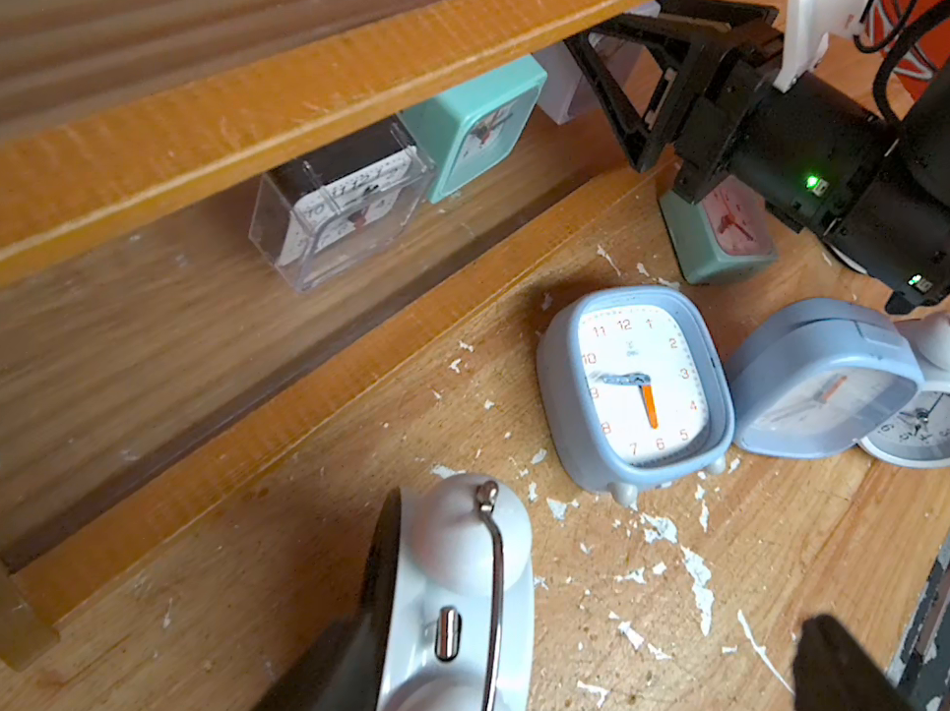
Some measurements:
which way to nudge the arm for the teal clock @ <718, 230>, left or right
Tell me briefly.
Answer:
Hmm, right.
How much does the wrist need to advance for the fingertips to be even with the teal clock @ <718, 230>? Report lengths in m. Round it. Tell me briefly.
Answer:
0.31 m.
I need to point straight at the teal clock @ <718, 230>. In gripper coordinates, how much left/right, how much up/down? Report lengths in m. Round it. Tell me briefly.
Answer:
Shift 0.09 m right and 0.07 m down.
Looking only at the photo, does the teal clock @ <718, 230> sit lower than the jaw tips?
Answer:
No.
